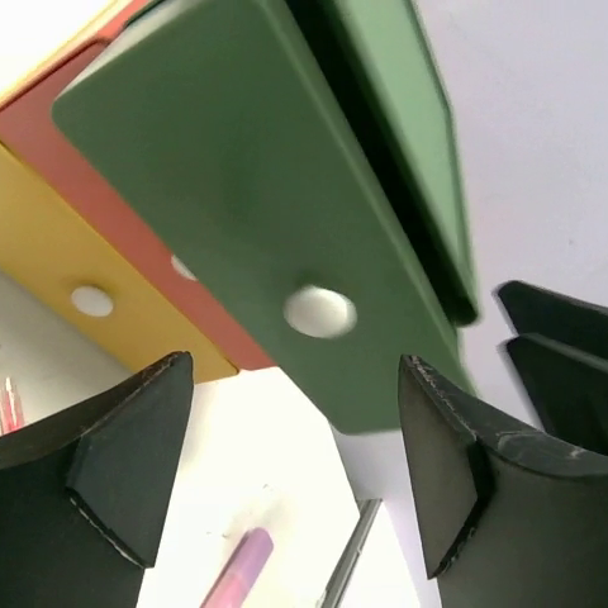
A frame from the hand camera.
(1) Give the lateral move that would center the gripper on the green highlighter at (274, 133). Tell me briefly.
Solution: I'd say 0.004 metres left.
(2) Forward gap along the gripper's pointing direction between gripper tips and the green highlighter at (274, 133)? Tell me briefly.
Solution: About 0.031 metres along the axis.
